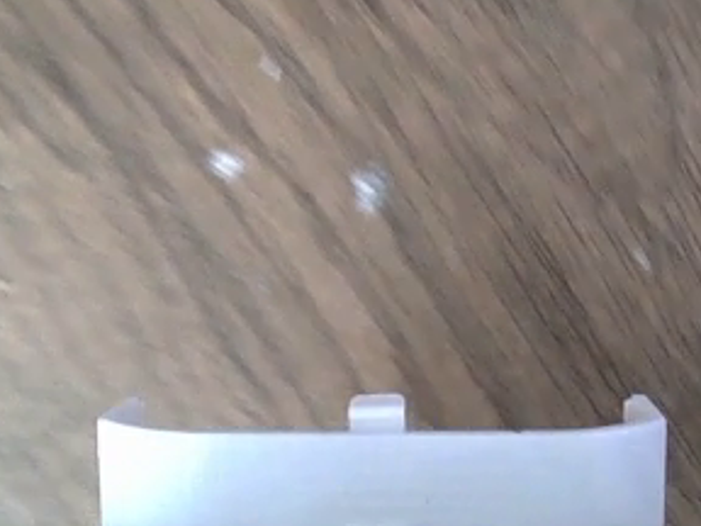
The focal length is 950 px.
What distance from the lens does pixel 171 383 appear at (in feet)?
0.51

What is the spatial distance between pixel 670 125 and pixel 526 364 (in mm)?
46

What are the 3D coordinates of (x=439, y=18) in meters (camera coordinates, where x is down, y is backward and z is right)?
(-0.040, -0.156, 0.015)

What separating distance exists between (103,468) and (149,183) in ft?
0.26

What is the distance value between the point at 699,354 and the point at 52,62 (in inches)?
4.60

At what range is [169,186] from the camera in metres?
0.16

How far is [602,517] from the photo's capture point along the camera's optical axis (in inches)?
3.26

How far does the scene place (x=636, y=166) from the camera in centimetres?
15.5

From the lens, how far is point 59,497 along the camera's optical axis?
0.16 meters

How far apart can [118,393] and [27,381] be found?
1.5 centimetres

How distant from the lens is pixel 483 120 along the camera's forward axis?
0.511 ft

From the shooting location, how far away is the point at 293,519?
0.08 meters

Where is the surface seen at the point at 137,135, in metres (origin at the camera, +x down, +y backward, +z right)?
(-0.021, -0.157, -0.035)

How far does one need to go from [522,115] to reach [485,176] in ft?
0.04

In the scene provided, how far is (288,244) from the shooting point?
156mm

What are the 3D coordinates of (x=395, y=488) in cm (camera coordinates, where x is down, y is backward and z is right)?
(2.0, -8.3, 0.4)

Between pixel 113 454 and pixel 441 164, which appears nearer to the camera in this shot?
pixel 113 454

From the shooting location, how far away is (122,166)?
15.7 cm

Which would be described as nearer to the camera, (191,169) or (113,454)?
(113,454)

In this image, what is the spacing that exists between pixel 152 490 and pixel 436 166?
85 millimetres

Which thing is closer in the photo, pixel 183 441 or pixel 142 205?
pixel 183 441
